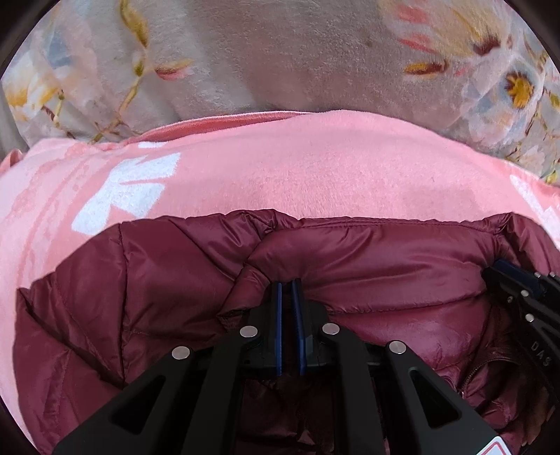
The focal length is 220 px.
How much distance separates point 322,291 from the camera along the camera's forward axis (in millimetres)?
102

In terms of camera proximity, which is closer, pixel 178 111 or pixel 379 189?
pixel 379 189

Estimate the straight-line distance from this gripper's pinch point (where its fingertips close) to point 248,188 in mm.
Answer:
70

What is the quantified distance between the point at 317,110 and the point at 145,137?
8.10 inches

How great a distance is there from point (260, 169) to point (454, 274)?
0.487 ft

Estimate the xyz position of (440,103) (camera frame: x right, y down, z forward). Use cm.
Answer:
(18.4, -15.1, 16.6)

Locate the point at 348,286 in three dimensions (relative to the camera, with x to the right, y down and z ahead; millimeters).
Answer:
(33, 26, 101)

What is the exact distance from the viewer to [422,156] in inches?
6.25

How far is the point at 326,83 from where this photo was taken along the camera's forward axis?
0.169 m

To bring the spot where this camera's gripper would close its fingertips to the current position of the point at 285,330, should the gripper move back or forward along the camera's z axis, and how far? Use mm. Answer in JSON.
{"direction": "back", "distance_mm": 37}

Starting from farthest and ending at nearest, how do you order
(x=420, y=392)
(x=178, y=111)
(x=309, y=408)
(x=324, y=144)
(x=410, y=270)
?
(x=178, y=111)
(x=324, y=144)
(x=410, y=270)
(x=309, y=408)
(x=420, y=392)

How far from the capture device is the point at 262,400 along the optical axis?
75mm

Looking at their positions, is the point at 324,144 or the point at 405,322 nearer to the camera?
the point at 405,322

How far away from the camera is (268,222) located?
11.8 centimetres

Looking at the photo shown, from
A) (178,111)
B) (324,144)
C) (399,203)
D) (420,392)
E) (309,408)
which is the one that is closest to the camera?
(420,392)

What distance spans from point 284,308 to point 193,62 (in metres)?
0.215

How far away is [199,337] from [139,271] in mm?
46

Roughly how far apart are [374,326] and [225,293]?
0.244 ft

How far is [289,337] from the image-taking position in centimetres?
9.1

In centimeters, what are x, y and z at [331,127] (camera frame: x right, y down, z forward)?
(4.7, -9.8, 17.9)

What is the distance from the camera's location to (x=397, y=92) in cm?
16.6

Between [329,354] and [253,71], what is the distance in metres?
0.218

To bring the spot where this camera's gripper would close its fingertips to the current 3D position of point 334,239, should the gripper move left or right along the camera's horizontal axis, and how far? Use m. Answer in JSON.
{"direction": "right", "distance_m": 0.027}

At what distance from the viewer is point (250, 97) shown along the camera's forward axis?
188 mm

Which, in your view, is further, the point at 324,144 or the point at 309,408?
the point at 324,144

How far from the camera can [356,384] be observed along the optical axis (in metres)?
0.048

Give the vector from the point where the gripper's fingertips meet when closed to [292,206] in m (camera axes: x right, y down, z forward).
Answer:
(0.007, -0.052, 0.003)
